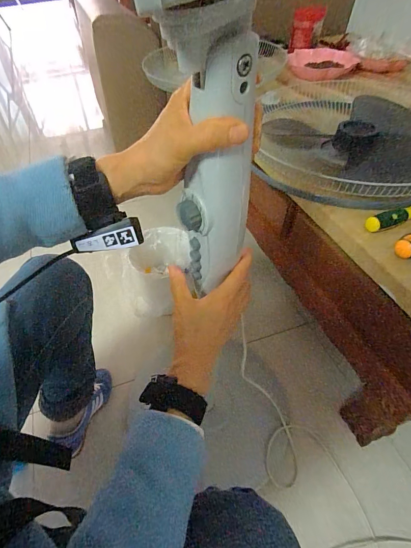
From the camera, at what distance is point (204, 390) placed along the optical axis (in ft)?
2.629

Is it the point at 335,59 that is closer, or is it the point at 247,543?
the point at 247,543

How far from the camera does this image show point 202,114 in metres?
0.243

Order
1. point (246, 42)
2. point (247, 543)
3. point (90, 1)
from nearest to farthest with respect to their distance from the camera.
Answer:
1. point (246, 42)
2. point (247, 543)
3. point (90, 1)

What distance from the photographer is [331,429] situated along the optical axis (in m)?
0.787

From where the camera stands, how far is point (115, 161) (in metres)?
0.270

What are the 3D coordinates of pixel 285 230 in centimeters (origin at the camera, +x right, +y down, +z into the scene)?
(19.1, -10.4, 78.9)

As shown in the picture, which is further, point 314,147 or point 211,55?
point 314,147

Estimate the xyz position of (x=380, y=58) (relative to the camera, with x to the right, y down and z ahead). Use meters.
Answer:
(0.518, -0.648, 1.004)

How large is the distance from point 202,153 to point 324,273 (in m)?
0.530

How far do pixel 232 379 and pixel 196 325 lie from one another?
536 millimetres

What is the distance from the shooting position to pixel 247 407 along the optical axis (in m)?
0.777

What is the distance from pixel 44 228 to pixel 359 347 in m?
0.623

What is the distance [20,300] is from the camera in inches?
16.86

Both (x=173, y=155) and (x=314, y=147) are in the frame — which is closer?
(x=173, y=155)

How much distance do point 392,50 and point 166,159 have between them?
1.095 m

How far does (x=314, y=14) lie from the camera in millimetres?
1085

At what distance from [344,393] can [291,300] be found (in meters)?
0.280

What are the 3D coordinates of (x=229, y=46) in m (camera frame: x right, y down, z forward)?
(0.015, -0.152, 0.211)

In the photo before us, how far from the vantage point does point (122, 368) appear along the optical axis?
0.855 meters

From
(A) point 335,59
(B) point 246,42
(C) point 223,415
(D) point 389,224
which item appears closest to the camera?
(B) point 246,42

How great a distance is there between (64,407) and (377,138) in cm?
81.9

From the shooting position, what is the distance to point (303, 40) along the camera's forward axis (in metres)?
1.164
